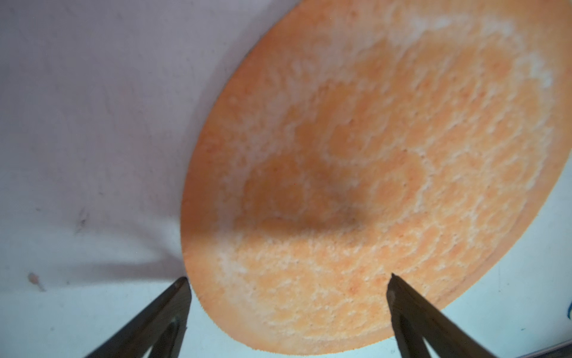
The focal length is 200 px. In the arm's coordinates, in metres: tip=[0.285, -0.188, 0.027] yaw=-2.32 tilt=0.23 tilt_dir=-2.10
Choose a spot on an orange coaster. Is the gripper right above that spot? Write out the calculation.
Orange coaster: at (380, 155)
Where the gripper would land: (279, 264)
Gap right in the picture ≈ 0.047 m
Gap up in the picture ≈ 0.056 m
Picture right, in the arm's axes = (cos(yaw), sin(yaw)) = (cos(-2.32), sin(-2.32)) = (-0.681, -0.732)
Picture up, in the arm's axes = (-sin(yaw), cos(yaw)) = (0.732, -0.681)
Move = gap right · picture right + gap up · picture up = 0.047 · (-0.681, -0.732) + 0.056 · (0.732, -0.681) = (0.009, -0.073) m
Target = tip + move = (0.285, -0.188) + (0.009, -0.073) = (0.294, -0.261) m
Distance to move = √(0.009² + (-0.073)²) = 0.074 m
Lined up (within 0.02 m)? 0.074 ≥ 0.02, so no
